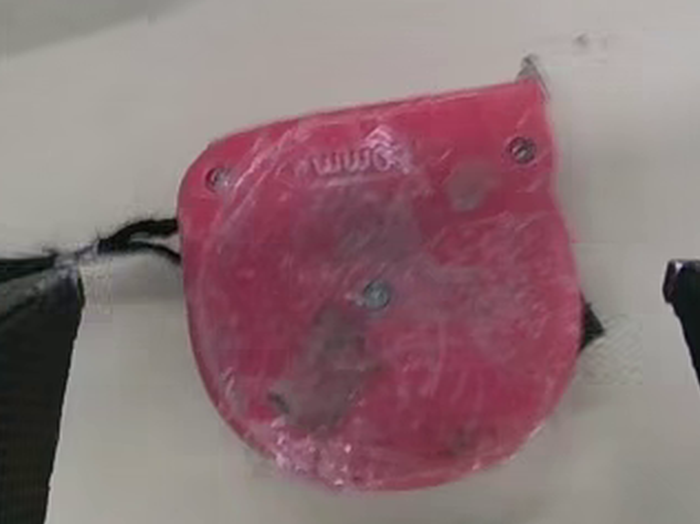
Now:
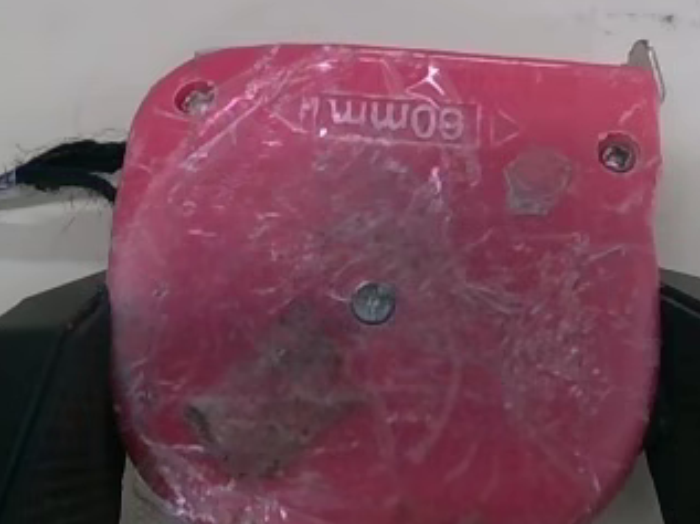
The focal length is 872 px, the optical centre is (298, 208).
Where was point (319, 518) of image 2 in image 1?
[371, 446]
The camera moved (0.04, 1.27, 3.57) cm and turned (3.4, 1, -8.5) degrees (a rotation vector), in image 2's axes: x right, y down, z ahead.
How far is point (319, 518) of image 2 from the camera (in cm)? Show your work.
Match in image 1: (371, 446)
Lens distortion: small
Without the rotation = (371, 446) rotated by (-3.4, -1, 8.5) degrees = (316, 509)
Shift in y = 509 - 518 = -9 px, too small to triangulate
Estimated depth ≈ 8.0 cm
